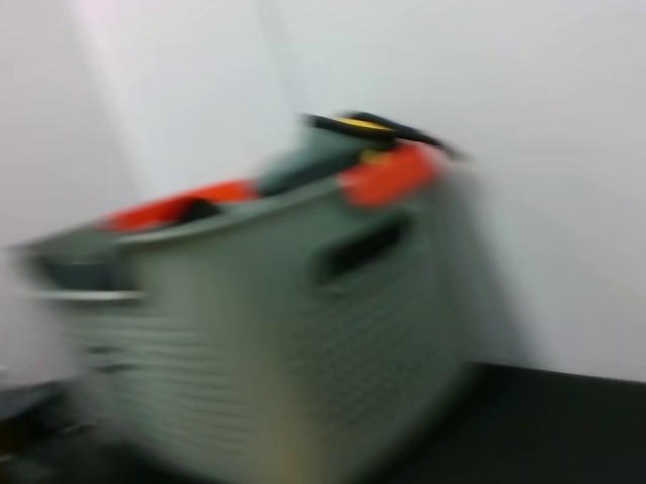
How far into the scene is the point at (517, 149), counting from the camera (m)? Approximately 0.483 metres.
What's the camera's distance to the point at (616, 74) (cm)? Approximately 41.3 centimetres.
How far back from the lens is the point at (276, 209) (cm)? Approximately 39.3 centimetres.
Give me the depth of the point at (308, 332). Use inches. Approximately 16.2 inches.
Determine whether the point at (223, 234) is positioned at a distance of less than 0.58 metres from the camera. Yes.
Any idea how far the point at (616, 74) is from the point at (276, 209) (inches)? Approximately 9.6 inches.
